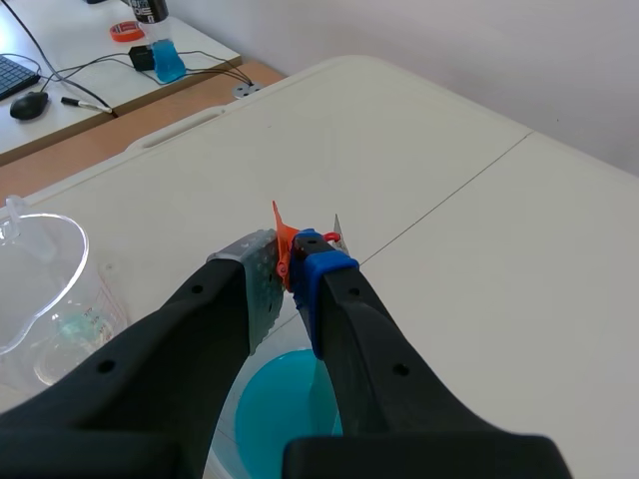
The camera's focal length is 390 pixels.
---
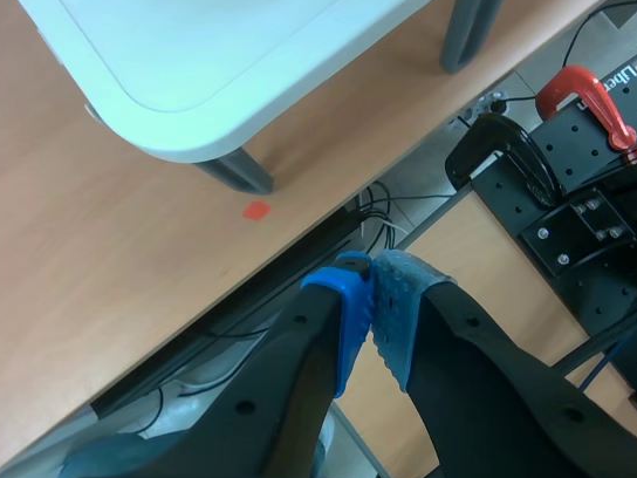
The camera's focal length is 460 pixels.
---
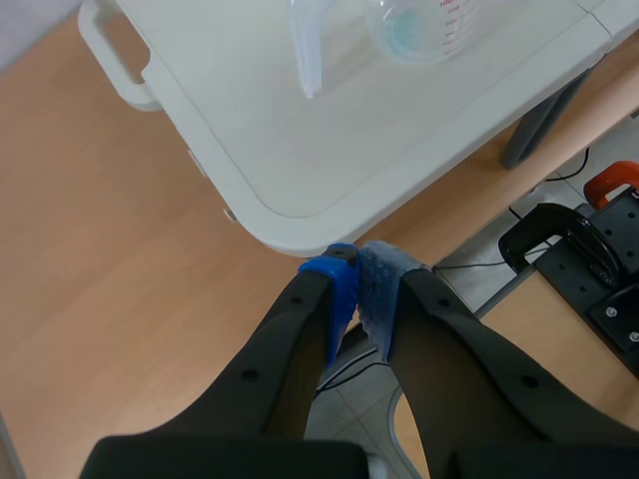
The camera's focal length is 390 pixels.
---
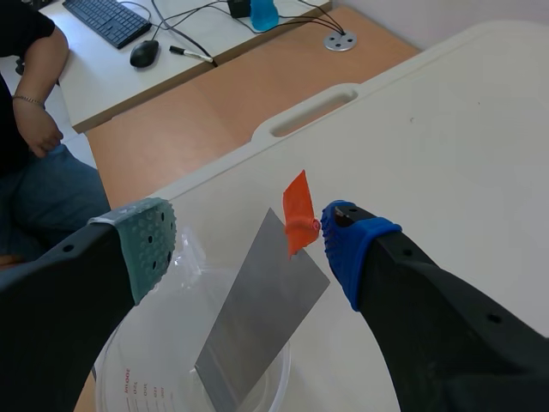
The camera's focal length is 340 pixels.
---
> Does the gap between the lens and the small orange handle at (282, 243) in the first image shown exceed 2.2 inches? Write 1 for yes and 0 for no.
1
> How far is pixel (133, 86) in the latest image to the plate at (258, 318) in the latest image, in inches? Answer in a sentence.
From pixel (133, 86) in the latest image to the plate at (258, 318) in the latest image it is 30.1 inches.
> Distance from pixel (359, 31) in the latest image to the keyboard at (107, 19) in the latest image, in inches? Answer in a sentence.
A straight line from the keyboard at (107, 19) in the latest image to pixel (359, 31) in the latest image would be 27.6 inches long.
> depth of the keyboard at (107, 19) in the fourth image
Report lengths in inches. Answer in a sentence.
Along the camera's viewing axis, the keyboard at (107, 19) in the fourth image is 36.8 inches out.
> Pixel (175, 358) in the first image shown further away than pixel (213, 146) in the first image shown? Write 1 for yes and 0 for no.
0
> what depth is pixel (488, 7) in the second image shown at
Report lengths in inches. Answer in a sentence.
The photo places pixel (488, 7) in the second image shown at a depth of 14.9 inches.
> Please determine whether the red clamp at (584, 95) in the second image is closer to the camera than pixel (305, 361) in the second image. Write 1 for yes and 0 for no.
0
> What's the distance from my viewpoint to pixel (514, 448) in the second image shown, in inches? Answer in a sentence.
Pixel (514, 448) in the second image shown has a depth from the camera of 2.7 inches.
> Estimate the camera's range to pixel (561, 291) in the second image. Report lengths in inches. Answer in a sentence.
The distance between the camera and pixel (561, 291) in the second image comes out to 17.0 inches.
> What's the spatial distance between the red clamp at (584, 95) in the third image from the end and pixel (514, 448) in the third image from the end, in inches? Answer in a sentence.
Measured in 3D, the distance from the red clamp at (584, 95) in the third image from the end to pixel (514, 448) in the third image from the end is 18.2 inches.
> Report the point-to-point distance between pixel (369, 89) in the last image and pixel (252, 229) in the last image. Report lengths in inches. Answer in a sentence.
The actual distance between pixel (369, 89) in the last image and pixel (252, 229) in the last image is close to 7.6 inches.
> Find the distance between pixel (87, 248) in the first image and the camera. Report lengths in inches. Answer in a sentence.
Along the camera's viewing axis, pixel (87, 248) in the first image is 8.6 inches out.
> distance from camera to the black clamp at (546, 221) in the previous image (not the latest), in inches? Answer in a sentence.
Seen from the camera, the black clamp at (546, 221) in the previous image (not the latest) lies at a depth of 17.6 inches.
